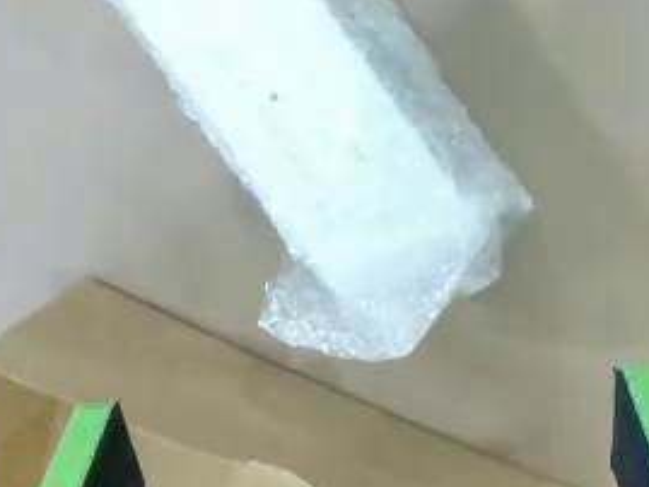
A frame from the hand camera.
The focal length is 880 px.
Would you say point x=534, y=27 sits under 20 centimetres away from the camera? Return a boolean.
False
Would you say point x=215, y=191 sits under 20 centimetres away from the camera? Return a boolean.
False
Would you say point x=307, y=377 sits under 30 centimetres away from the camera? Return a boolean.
False
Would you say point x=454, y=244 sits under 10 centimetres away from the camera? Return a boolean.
False
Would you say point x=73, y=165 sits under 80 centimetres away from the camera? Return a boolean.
True
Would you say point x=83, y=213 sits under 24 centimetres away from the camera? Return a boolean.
False
